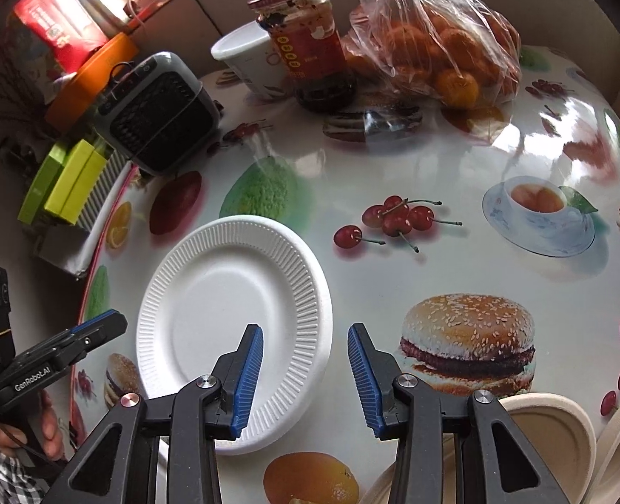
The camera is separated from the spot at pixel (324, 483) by 11.5 centimeters.
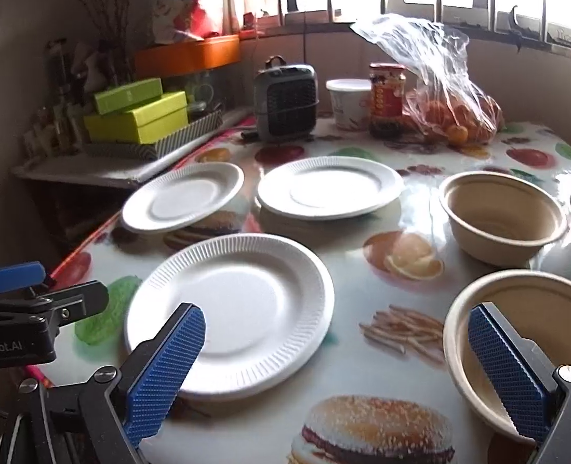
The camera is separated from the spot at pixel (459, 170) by 40.6 centimeters.
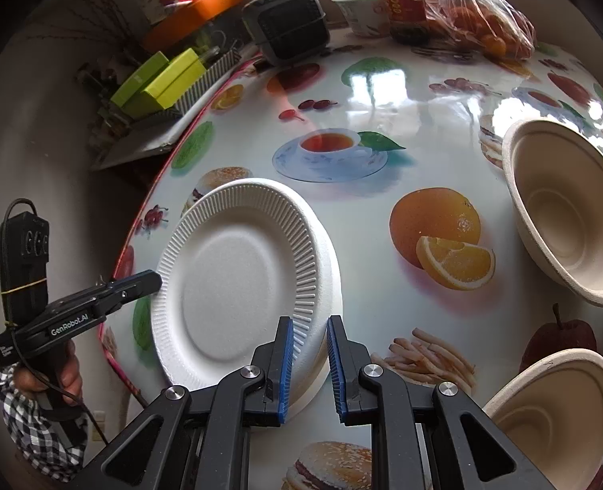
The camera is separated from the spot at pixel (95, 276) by 80.2 centimeters.
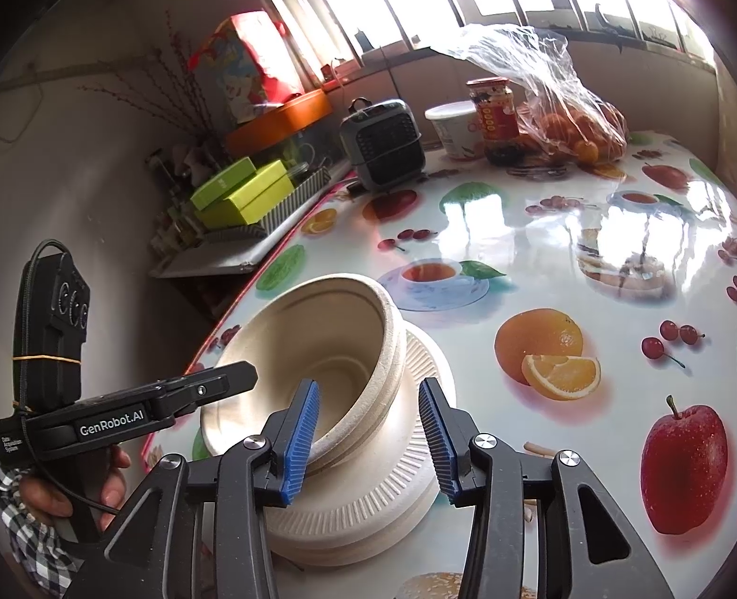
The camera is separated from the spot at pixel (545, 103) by 29.8 centimeters.
